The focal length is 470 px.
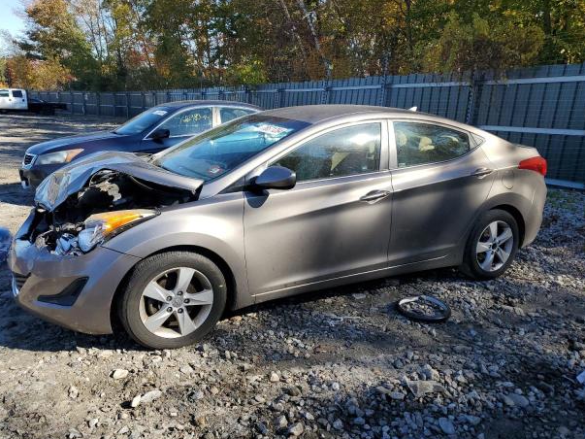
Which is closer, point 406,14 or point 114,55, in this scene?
point 406,14

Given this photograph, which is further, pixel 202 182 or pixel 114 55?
pixel 114 55

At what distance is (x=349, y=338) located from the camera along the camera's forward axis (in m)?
3.32

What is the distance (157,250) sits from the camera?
291 cm

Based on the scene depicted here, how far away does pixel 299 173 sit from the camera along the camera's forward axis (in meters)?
3.42

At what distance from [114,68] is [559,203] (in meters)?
38.8

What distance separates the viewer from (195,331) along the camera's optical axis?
3.15 metres

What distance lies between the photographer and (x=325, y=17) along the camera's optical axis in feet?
67.6

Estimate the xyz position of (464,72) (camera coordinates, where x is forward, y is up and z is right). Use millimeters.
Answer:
(9516, 2968, 3468)

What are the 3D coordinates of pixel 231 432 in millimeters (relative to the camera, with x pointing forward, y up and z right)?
(2401, -1083, -311)

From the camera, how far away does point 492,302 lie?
3.94 m

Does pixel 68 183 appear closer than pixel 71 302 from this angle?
No

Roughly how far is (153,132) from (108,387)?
470 cm

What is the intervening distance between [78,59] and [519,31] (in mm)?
40716

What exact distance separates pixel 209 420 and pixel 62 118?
32.7 metres

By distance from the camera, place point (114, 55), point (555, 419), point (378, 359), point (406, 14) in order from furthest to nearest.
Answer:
point (114, 55), point (406, 14), point (378, 359), point (555, 419)

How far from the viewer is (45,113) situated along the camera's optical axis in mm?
33712

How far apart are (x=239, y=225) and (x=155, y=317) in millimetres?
795

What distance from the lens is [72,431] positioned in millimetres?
2391

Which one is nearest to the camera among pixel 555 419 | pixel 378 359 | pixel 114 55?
pixel 555 419

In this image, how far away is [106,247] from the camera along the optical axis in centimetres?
285

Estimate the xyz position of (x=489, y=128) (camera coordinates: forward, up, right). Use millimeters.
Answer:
(9350, 1797, 3902)

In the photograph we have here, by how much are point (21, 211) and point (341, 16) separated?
17.0m
